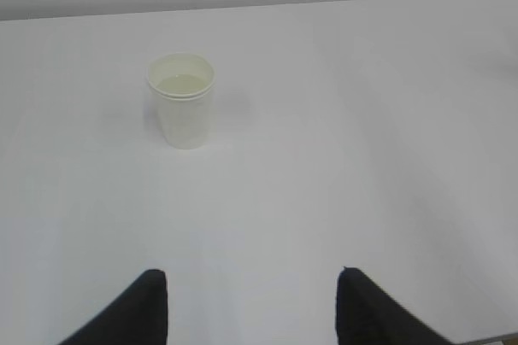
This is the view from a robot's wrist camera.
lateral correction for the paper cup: left: 2.7 in
